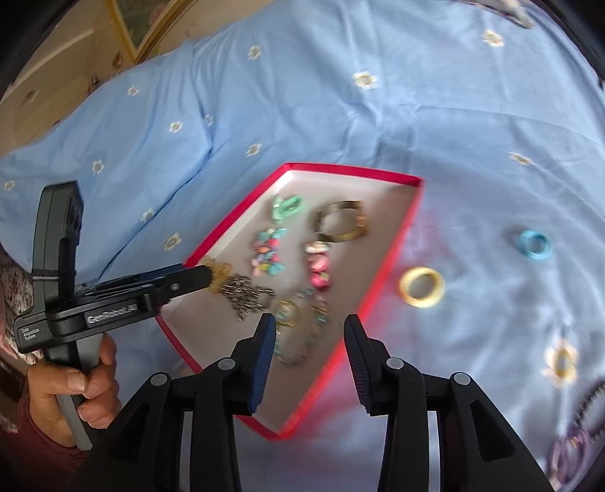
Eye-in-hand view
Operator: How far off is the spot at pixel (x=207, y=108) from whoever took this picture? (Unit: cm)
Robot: 61.6
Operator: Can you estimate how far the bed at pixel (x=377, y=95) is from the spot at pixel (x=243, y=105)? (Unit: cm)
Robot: 38.2
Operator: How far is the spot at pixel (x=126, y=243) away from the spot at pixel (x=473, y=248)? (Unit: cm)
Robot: 73.0
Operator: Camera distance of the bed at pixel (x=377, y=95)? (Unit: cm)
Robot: 35.5
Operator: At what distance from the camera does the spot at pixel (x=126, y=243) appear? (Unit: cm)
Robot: 49.8
